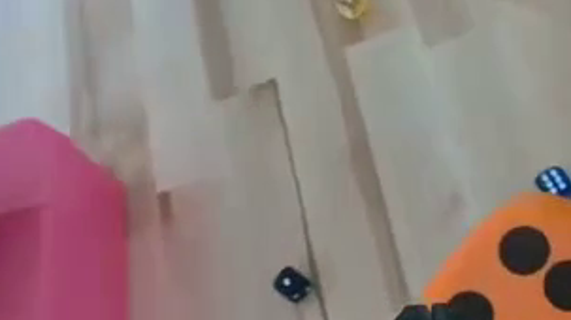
- Say how far the point at (59, 223) is from the orange die near (570, 319).
- They're about 24.6cm apart.
- Compute the depth of the orange die near (570, 319) in camera coordinates.
- It's roughly 17.9cm from the lens.
- Distance of the point at (456, 196) from the lens?
- I'd estimate 29.4cm.
- Depth to the point at (440, 159), please.
- Somewhere near 30.6cm.
- how far away is the point at (554, 211) from the camera in this shot
- Estimated at 19.5cm.
- 20cm: is the point at (534, 25) farther than that from the camera?
- yes
- Estimate the distance from the camera to the point at (413, 17).
- The depth is 34.4cm.
- i need the depth for the point at (59, 223)
- Close to 32.0cm.
